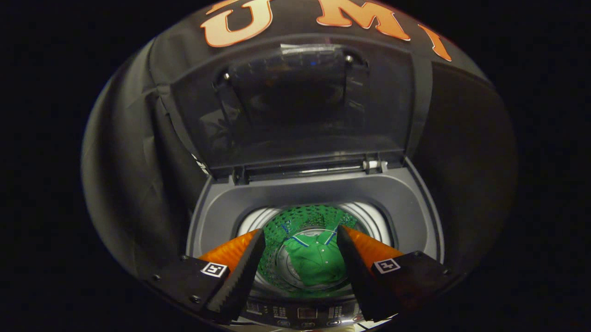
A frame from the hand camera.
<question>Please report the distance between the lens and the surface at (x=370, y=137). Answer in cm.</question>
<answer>20.9</answer>
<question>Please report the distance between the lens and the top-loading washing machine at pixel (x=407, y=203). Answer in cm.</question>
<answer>16.9</answer>
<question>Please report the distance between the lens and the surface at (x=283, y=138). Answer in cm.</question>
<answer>22.1</answer>
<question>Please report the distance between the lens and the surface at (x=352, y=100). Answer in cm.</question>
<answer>18.0</answer>
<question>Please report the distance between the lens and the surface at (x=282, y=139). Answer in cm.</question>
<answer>22.2</answer>
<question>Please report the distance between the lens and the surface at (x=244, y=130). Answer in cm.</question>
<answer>21.5</answer>
